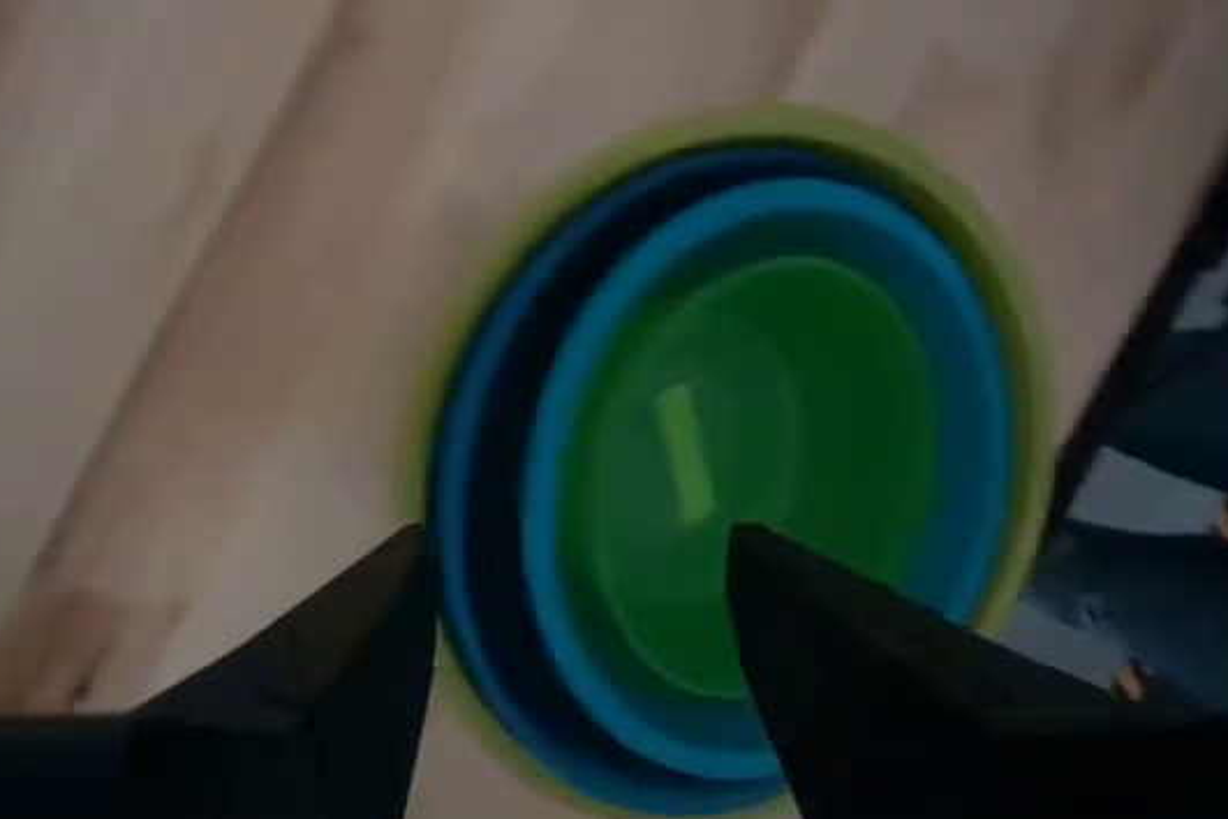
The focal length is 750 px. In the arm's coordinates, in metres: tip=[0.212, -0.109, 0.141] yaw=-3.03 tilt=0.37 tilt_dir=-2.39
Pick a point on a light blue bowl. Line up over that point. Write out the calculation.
Light blue bowl: pixel (558, 438)
Where the gripper would land: (490, 476)
Offset right in the picture ≈ 0.014 m
Offset up in the picture ≈ 0.008 m
Picture right, in the arm's axes = (cos(yaw), sin(yaw)) = (cos(-3.03), sin(-3.03)) = (-0.994, -0.111)
Picture up, in the arm's axes = (-sin(yaw), cos(yaw)) = (0.111, -0.994)
Move = offset right × picture right + offset up × picture up = 0.014 × (-0.994, -0.111) + 0.008 × (0.111, -0.994) = (-0.013, -0.010) m
Target = tip + move = (0.212, -0.109) + (-0.013, -0.010) = (0.199, -0.119) m
Length of the move = √((-0.013)² + (-0.010)²) = 0.016 m
Lined up before the move (within 0.02 m)? 0.016 < 0.02, so yes
